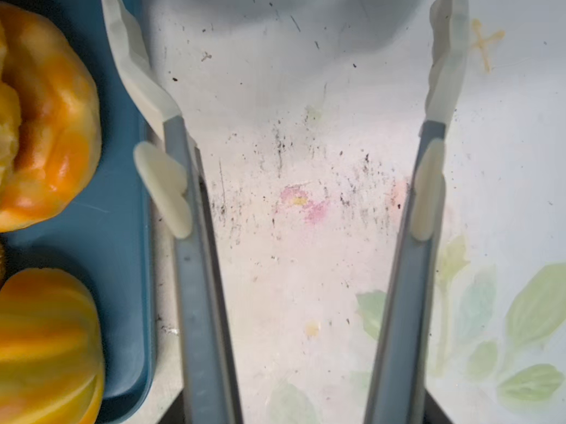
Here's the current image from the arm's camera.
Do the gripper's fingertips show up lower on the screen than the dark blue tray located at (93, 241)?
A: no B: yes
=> B: yes
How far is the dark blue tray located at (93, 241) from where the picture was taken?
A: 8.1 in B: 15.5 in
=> A: 8.1 in
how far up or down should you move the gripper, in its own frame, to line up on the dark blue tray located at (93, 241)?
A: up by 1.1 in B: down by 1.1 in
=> B: down by 1.1 in
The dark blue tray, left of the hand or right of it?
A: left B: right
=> A: left
